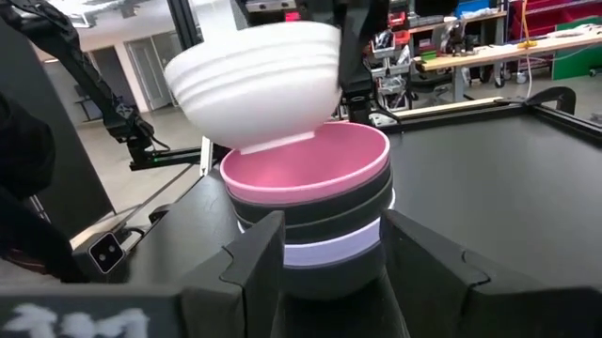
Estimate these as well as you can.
(1) Tell me by how much the spot at 139,283 is farther from the camera than the pink bowl at 306,167. (in meters)
Solution: From the viewpoint, the spot at 139,283 is farther than the pink bowl at 306,167 by approximately 0.07 m.
(2) Let me know whether the spot at 247,100 is farther from the camera than 0.11 m.
Solution: Yes.
(3) Camera-to-spot at 55,203 range? (in meters)
Solution: In this image, the depth of the spot at 55,203 is roughly 2.19 m.
(4) the depth at the spot at 150,176? (in meters)
Solution: In camera coordinates, the spot at 150,176 has a depth of 3.42 m.
